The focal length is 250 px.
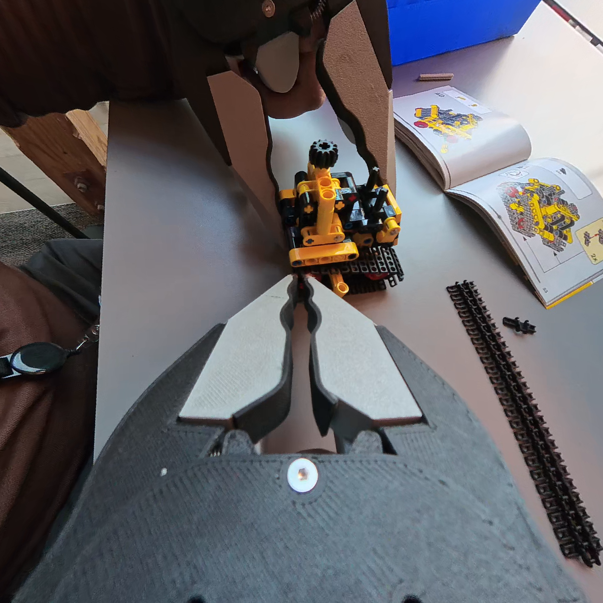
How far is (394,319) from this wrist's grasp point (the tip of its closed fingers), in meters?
0.072

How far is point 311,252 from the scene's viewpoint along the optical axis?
141 millimetres

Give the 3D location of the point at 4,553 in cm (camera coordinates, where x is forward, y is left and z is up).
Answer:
(18.2, 21.3, -18.1)

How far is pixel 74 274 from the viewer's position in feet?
1.053

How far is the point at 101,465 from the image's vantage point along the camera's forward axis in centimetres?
5.5

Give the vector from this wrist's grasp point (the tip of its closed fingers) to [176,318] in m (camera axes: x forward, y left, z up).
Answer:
(0.012, 0.081, -0.025)

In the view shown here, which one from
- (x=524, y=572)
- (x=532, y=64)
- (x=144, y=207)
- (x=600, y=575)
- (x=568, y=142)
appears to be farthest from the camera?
(x=532, y=64)

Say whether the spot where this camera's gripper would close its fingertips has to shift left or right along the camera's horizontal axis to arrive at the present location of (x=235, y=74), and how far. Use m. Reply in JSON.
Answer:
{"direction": "left", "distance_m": 0.033}

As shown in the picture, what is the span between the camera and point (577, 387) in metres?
0.161

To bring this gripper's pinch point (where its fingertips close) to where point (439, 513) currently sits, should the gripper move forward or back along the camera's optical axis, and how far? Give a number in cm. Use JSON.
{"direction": "back", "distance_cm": 10.8}

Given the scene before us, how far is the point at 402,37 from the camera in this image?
0.258m

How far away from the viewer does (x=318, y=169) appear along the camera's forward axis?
121mm

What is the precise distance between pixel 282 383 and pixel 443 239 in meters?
0.188

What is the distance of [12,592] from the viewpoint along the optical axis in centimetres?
19.5

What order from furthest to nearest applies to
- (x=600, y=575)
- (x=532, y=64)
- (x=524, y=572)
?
1. (x=532, y=64)
2. (x=600, y=575)
3. (x=524, y=572)

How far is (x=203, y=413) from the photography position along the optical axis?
6.5cm

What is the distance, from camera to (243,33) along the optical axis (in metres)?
0.119

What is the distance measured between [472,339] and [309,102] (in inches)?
7.70

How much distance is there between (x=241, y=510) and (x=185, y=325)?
5.37 inches

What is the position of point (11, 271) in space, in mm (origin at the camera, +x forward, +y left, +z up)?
(258, 296, 31)

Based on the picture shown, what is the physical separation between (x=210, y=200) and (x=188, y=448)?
0.189 m

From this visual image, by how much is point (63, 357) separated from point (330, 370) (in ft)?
0.818

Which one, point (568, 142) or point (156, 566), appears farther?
point (568, 142)

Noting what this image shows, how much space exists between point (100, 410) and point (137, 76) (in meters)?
0.262

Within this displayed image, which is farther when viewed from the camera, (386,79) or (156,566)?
(386,79)

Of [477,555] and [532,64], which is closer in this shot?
[477,555]

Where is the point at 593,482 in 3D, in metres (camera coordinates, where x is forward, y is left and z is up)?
(0.142, -0.164, -0.101)
